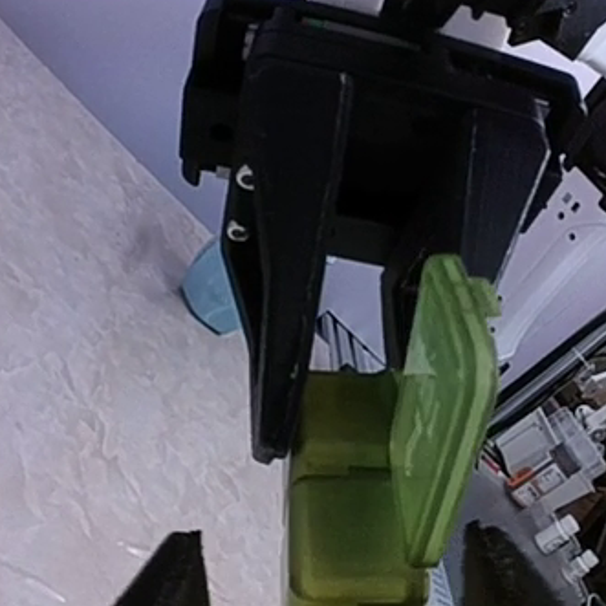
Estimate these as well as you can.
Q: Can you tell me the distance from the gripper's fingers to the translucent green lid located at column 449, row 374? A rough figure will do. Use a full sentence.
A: The translucent green lid located at column 449, row 374 is located 4 cm from the end effector's fingertips.
